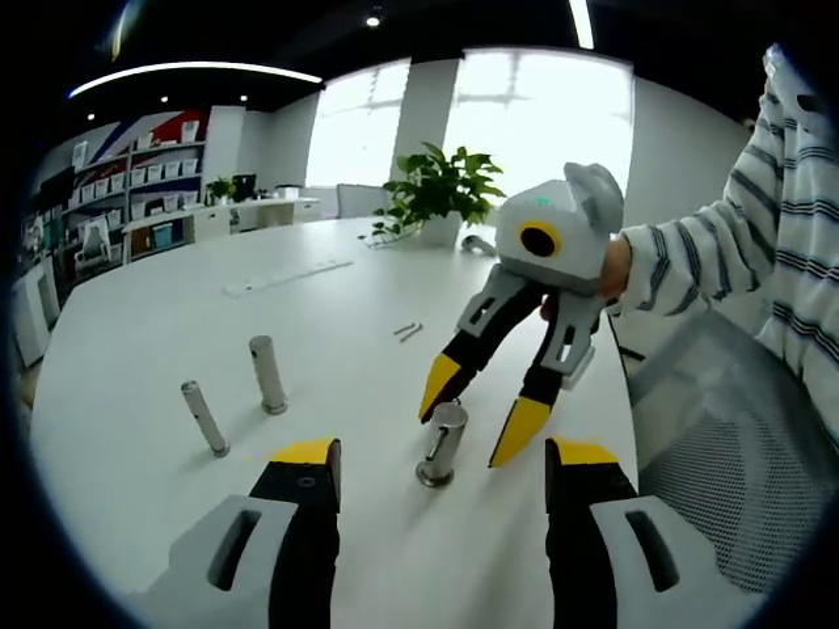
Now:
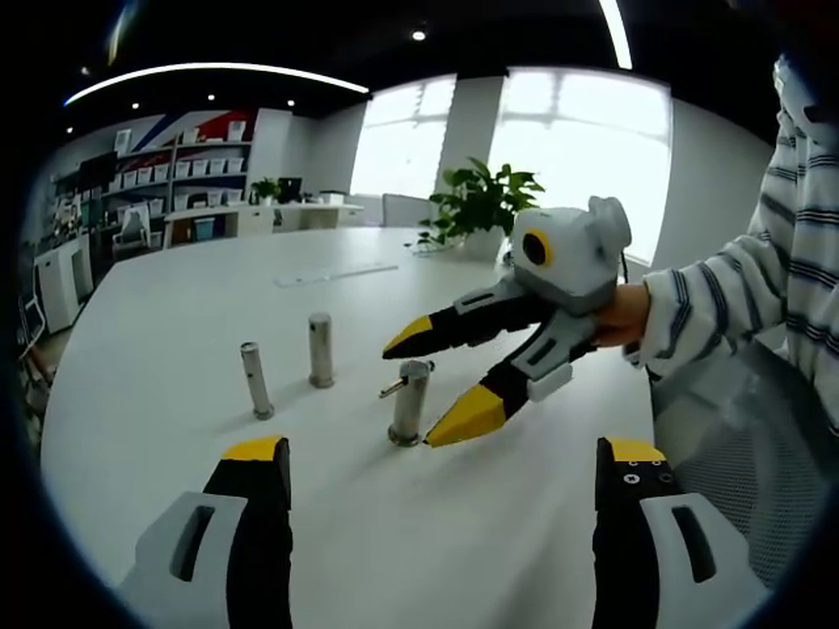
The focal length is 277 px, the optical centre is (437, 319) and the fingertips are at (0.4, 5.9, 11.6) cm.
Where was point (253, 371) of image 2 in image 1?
[199, 412]
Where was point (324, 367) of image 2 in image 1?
[274, 392]
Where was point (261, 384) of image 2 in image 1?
[210, 423]
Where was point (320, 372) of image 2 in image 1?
[271, 398]
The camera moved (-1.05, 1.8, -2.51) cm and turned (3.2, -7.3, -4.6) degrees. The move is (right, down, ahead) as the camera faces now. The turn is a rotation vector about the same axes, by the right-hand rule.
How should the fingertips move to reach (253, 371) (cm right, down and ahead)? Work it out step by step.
In image 1: (199, 412)
Lens distortion: too large to triangulate
Estimated depth ≈ 16.2 cm
Right of the camera ≈ -13.0 cm
Down from the camera ≈ 3.6 cm
From the fingertips = (right, down, depth) − fingertips = (-13.0, 3.6, 16.2) − (0.4, 5.9, 11.6) = (-13.4, -2.3, 4.6) cm
Between the fingers? no
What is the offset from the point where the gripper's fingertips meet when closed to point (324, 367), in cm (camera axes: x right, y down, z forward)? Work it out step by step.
In image 1: (274, 392)
Lens distortion: too large to triangulate
Estimated depth ≈ 22.8 cm
Right of the camera ≈ -10.0 cm
Down from the camera ≈ 4.2 cm
From the fingertips = (right, down, depth) − fingertips = (-10.0, 4.2, 22.8) − (0.4, 5.9, 11.6) = (-10.4, -1.7, 11.2) cm
Between the fingers? no
